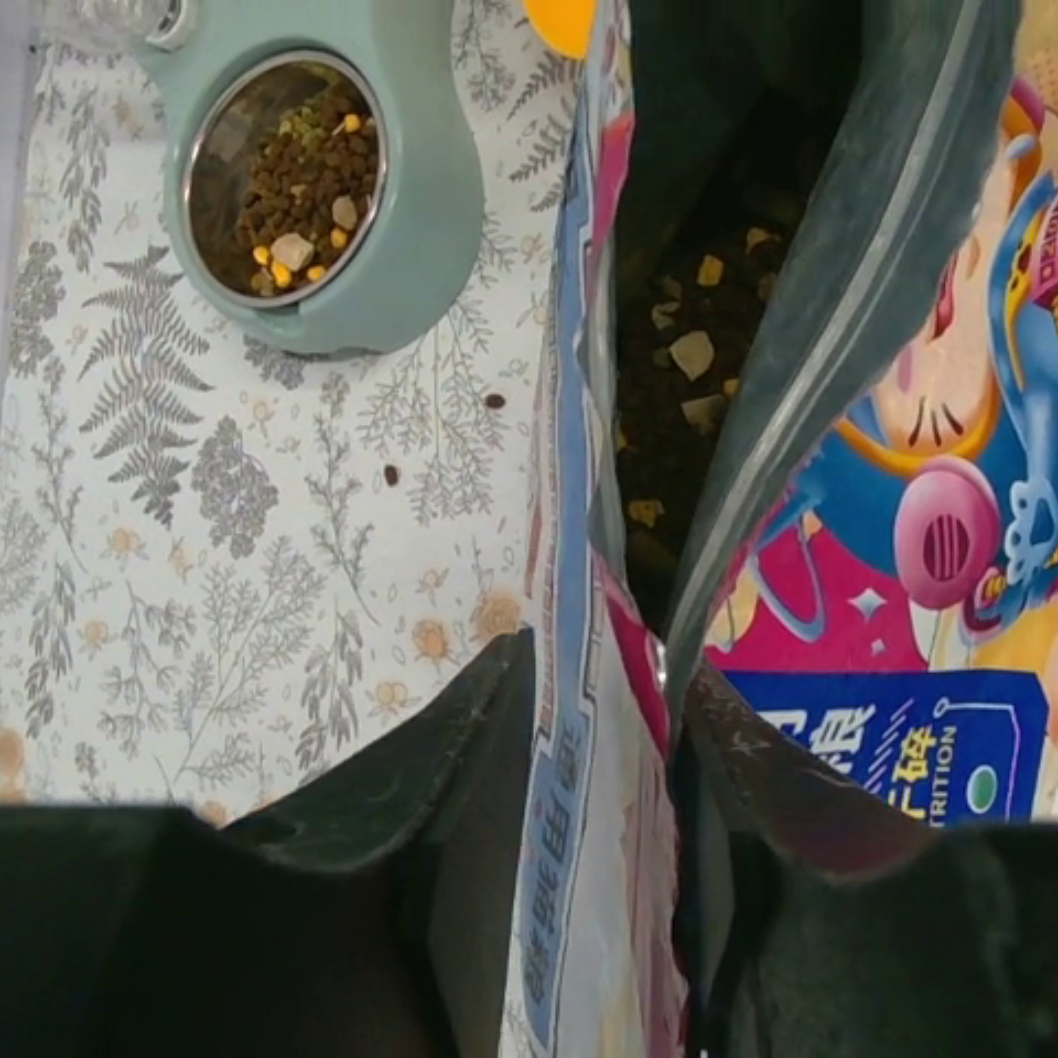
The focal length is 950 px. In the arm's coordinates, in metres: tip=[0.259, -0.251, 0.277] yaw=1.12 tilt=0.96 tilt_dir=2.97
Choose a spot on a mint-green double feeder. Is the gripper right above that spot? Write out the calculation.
Mint-green double feeder: pixel (241, 56)
Going straight down, the gripper lands at: (833, 605)
Error right in the image ≈ -0.261 m
Error up in the image ≈ 0.252 m
Image right, in the arm's axes = (cos(yaw), sin(yaw)) = (cos(1.12), sin(1.12)) = (0.436, 0.900)
Image up, in the arm's axes = (-sin(yaw), cos(yaw)) = (-0.900, 0.436)
Move = error right × image right + error up × image up = -0.261 × (0.436, 0.900) + 0.252 × (-0.900, 0.436) = (-0.341, -0.125) m
New position = tip + move = (0.259, -0.251) + (-0.341, -0.125) = (-0.082, -0.376) m
Distance to move = √((-0.341)² + (-0.125)²) = 0.363 m
Lined up (within 0.02 m)? 0.363 ≥ 0.02, so no
